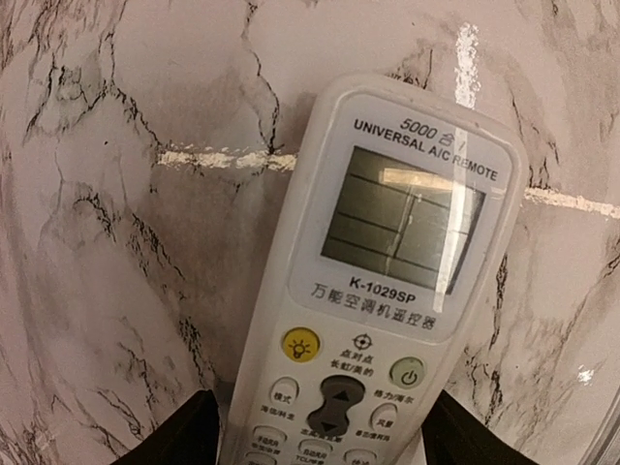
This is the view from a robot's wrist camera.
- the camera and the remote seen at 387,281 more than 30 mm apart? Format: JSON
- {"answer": true}
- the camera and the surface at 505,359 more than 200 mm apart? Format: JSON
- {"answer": false}
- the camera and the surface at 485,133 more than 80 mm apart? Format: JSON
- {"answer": false}
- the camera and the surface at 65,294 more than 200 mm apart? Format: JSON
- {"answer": false}
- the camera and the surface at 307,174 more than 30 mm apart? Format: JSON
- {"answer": true}
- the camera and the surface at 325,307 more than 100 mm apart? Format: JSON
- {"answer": false}
